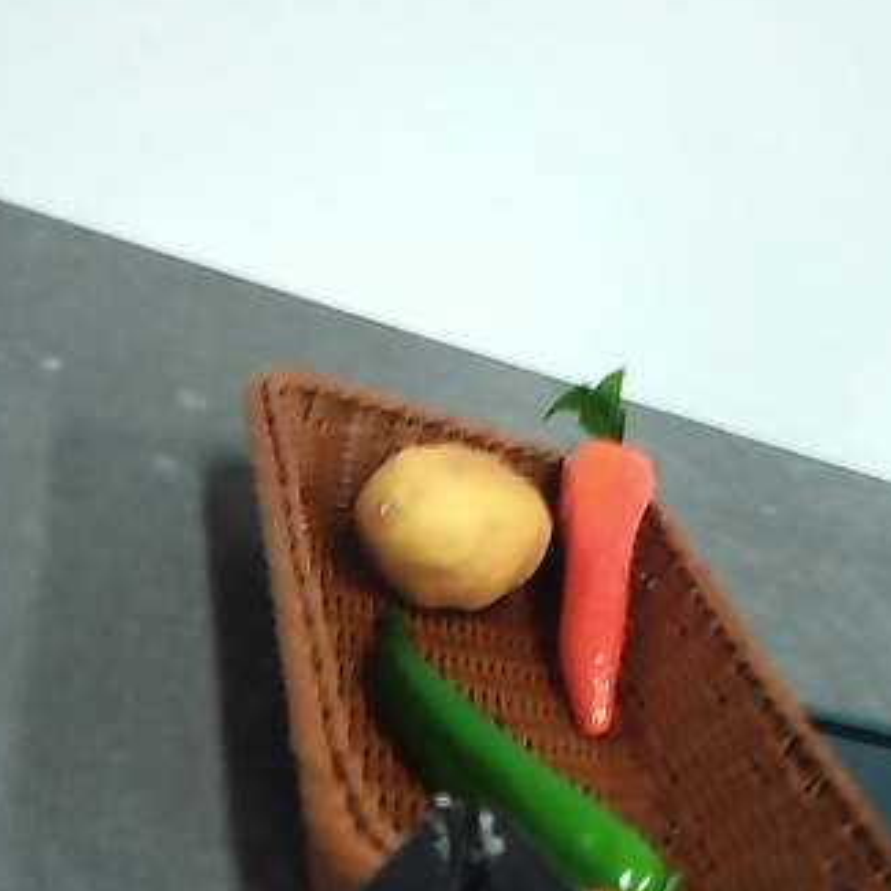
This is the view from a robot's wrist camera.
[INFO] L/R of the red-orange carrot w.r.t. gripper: Right.
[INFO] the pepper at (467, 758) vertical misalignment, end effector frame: 11.1 cm down.
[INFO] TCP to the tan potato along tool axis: 32.2 cm.
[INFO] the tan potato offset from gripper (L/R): 0.4 cm to the left.
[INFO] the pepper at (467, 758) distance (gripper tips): 25.4 cm.
